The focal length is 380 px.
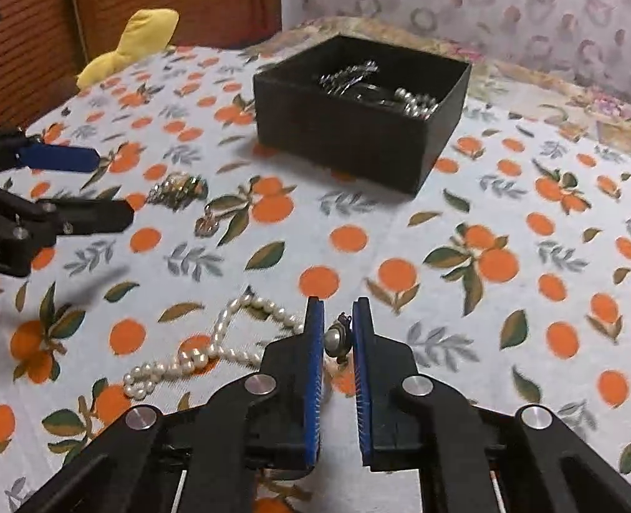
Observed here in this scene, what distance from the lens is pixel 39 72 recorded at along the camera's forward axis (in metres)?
0.651

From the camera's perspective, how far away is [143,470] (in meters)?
0.060

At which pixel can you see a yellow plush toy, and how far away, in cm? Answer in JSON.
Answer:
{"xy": [134, 45], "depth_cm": 55.4}

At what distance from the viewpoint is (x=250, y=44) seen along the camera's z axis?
117.9 cm

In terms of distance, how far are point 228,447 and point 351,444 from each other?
9.3cm

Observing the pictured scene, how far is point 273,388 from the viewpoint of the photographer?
0.271ft

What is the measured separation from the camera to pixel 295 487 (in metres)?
0.133

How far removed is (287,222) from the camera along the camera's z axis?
22.9cm

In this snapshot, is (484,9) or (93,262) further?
(484,9)

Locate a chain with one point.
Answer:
[178,188]

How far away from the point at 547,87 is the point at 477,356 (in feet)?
4.120

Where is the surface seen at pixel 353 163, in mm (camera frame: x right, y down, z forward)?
(25, -62, 250)

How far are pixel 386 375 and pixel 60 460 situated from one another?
15.7 centimetres

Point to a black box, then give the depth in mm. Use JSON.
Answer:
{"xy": [340, 144], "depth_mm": 244}

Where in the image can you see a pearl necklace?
[208, 349]

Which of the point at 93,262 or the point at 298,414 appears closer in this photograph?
the point at 298,414

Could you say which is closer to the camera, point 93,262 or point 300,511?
point 300,511

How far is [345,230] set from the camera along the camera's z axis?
0.738 feet

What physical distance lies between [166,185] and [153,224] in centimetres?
3.7

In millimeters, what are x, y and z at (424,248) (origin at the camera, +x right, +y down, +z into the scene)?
(62, -4, 213)

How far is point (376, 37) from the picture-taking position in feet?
3.928
